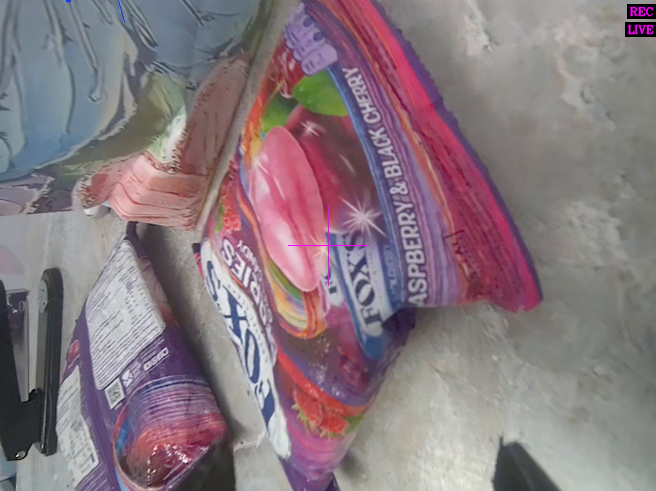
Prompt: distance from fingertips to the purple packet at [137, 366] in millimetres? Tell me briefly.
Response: Estimated at 184 millimetres.

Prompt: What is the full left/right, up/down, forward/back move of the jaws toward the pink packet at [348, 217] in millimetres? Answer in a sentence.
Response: The pink packet at [348, 217] is 3 millimetres to the left, 39 millimetres up and 42 millimetres forward.

